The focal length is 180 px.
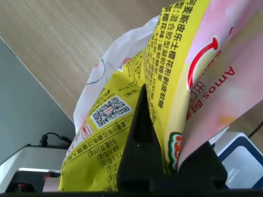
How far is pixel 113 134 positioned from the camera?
101 millimetres

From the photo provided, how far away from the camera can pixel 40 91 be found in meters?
0.996

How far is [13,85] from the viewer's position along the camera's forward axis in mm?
984

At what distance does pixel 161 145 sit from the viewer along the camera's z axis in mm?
70

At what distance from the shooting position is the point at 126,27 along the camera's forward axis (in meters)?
0.377

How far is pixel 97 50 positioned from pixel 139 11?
125mm

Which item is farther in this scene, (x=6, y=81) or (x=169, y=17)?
(x=6, y=81)

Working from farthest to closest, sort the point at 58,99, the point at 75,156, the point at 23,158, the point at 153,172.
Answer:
the point at 23,158 → the point at 58,99 → the point at 75,156 → the point at 153,172

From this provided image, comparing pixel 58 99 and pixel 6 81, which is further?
pixel 6 81

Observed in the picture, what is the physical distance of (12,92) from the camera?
38.55 inches

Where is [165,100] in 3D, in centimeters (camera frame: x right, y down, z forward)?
(1.2, 0.1, 6.6)

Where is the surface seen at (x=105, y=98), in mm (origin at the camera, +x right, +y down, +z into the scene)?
(-18, 0, 125)

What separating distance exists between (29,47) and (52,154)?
1.902 feet

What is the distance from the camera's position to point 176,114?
0.062m

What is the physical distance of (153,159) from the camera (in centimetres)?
6.7

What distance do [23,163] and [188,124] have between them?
0.898 m

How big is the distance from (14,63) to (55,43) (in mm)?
805

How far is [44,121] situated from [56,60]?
71.2 cm

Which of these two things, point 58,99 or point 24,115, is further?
point 24,115

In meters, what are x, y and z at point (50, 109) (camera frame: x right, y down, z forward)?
(-0.429, 0.057, 0.979)

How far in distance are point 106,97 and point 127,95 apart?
0.050 feet

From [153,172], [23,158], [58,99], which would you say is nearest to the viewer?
[153,172]

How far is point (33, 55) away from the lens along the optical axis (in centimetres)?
35.8
